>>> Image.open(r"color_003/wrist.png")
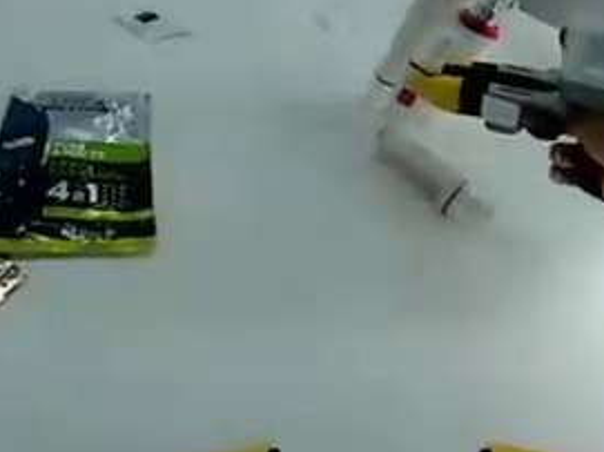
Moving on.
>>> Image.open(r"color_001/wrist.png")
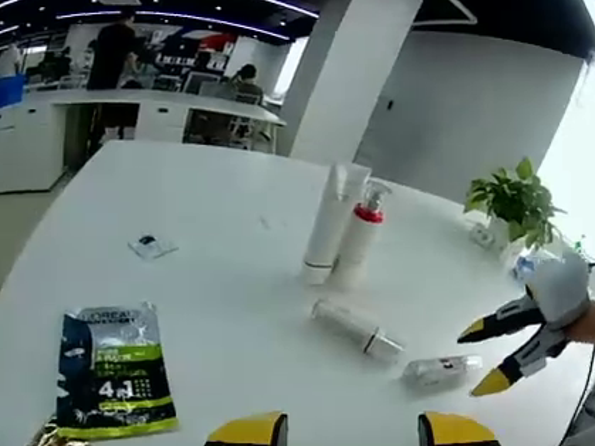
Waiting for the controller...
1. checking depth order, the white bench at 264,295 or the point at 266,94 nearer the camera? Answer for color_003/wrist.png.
That would be the white bench at 264,295.
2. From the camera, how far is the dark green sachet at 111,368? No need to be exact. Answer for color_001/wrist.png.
It's roughly 9 inches from the lens.
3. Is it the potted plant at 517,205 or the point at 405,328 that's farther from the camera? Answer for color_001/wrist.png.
The farther one is the potted plant at 517,205.
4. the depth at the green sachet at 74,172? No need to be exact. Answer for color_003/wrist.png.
Its depth is about 11 inches.
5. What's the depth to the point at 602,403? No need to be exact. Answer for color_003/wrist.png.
12 inches, roughly.
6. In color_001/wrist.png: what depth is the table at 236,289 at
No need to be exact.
Somewhere near 15 inches.
